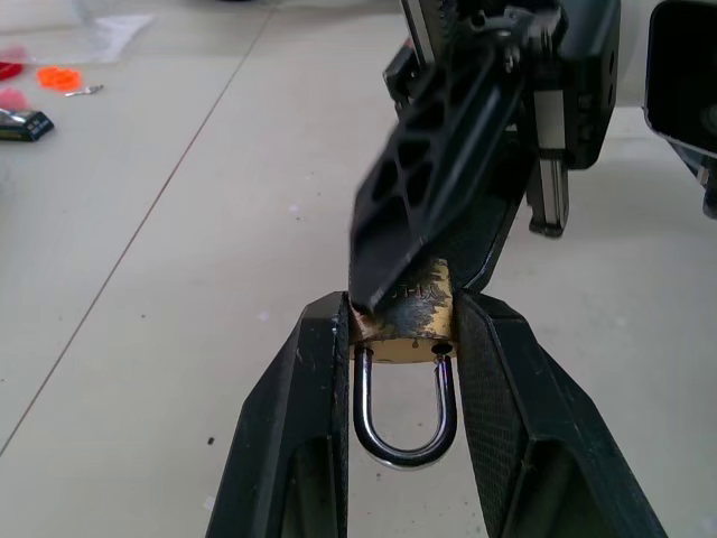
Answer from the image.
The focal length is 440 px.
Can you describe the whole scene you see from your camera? Black gripper jaws are holding a worn brass-coloured padlock with its shiny metal shackle pointing towards the bottom of the view. Beneath is a pale surface with a thin dark line running across it and a few dark specks. A few small items, including red, orange and pink ones and a dark box-like object, lie near the upper left edge, and more black mechanical parts are at the upper right.
Taking depth into account, what's the distance between the padlock located at column 409, row 324 and the spot at column 189, row 130? Measure in centimeters. Roughly is fine. Spell it out. thirty-five centimetres
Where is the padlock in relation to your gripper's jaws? The padlock is held between the two black jaws of my gripper.
What is the distance between the camera and the spot at column 189, row 130? Measure in centimeters. Roughly is fine. Spell it out. thirty-seven centimetres
quick q: the spot at column 475, row 121 farther from cam than the table located at column 147, row 336? (yes/no) no
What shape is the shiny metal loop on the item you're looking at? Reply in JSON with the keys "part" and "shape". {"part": "metal loop", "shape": "U-shaped"}
Judge whether the padlock located at column 409, row 324 lies more than 15 centimetres away from the camera. (yes/no) no
